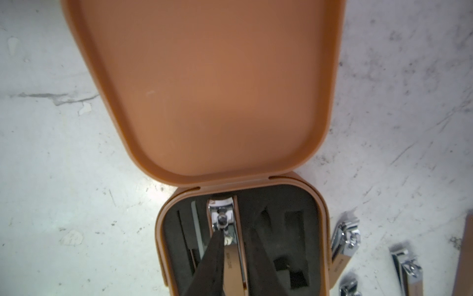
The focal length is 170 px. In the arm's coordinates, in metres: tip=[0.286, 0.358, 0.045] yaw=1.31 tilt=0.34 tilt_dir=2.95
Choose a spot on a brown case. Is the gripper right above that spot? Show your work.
Brown case: pixel (225, 64)
Spot straight below the gripper: (234, 239)
Offset right in the image ≈ -0.005 m
Offset up in the image ≈ 0.090 m
Image right, in the arm's axes = (cos(yaw), sin(yaw)) = (cos(1.31), sin(1.31)) = (0.258, 0.966)
Image up, in the arm's axes = (-sin(yaw), cos(yaw)) = (-0.966, 0.258)
Move = offset right · image right + offset up · image up = -0.005 · (0.258, 0.966) + 0.090 · (-0.966, 0.258) = (-0.088, 0.018) m
Goal = tip + move = (0.286, 0.358) + (-0.088, 0.018) = (0.198, 0.376) m
Distance to move = √((-0.088)² + 0.018²) = 0.090 m
Lined up (within 0.02 m)? 0.090 ≥ 0.02, so no
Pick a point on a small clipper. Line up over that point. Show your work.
Small clipper: pixel (409, 272)
Spot straight below the gripper: (234, 239)
Offset right in the image ≈ 0.127 m
Offset up in the image ≈ -0.037 m
Image right, in the arm's axes = (cos(yaw), sin(yaw)) = (cos(1.31), sin(1.31)) = (0.258, 0.966)
Image up, in the arm's axes = (-sin(yaw), cos(yaw)) = (-0.966, 0.258)
Move = offset right · image right + offset up · image up = 0.127 · (0.258, 0.966) + (-0.037) · (-0.966, 0.258) = (0.069, 0.113) m
Goal = tip + move = (0.286, 0.358) + (0.069, 0.113) = (0.355, 0.471) m
Distance to move = √(0.069² + 0.113²) = 0.132 m
Lined up to begin with (within 0.02 m)? 0.132 ≥ 0.02, so no
